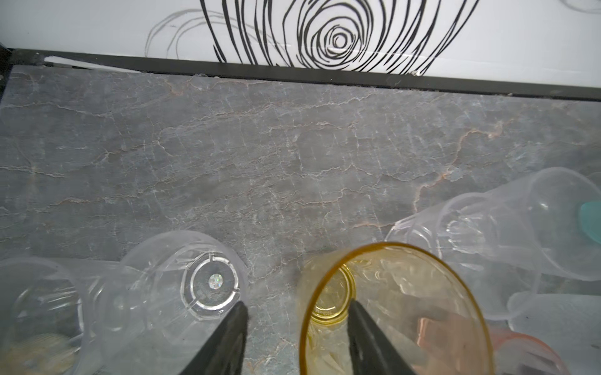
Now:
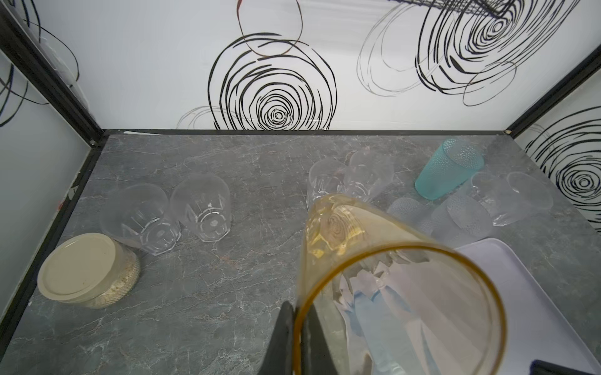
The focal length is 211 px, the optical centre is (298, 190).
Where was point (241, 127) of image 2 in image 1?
[266, 61]
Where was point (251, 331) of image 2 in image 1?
out of view
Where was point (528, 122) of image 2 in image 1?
out of view
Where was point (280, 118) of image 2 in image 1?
[341, 47]
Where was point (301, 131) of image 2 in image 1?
[375, 76]
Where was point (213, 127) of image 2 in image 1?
[213, 56]
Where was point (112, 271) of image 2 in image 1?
out of view
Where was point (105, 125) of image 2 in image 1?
[7, 39]
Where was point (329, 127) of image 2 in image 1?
[426, 71]
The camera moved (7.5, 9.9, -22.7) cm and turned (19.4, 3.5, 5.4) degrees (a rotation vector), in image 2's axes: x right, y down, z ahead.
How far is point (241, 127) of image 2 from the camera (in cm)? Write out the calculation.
Match in image 1: (266, 61)
Lens distortion: small, but non-square pixels can throw off triangulation
Estimated depth ~ 56.2 cm
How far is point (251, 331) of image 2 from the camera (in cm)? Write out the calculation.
Match in image 1: out of view, so can't triangulate
Estimated depth ~ 31.2 cm
